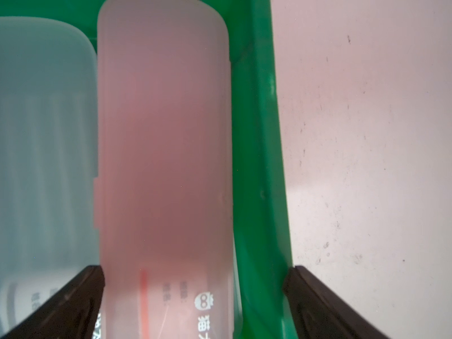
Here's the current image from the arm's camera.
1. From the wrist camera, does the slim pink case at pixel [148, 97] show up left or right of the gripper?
left
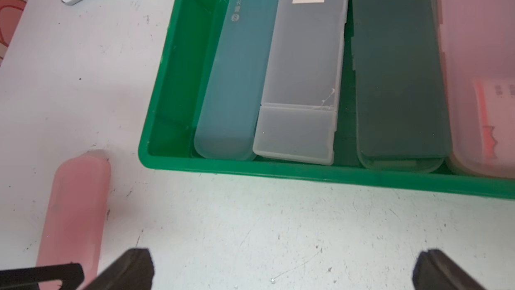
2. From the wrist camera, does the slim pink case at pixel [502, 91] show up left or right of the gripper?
right
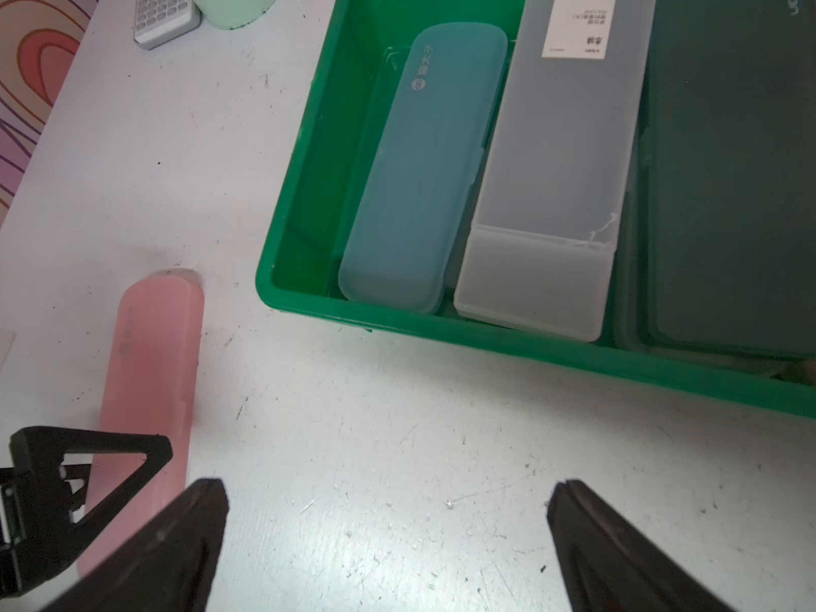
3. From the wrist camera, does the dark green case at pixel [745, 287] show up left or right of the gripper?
right
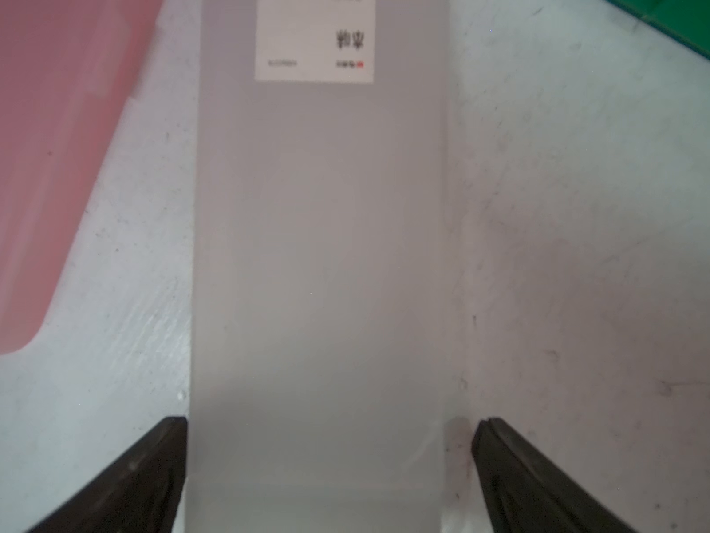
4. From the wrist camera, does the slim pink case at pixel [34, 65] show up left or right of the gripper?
left
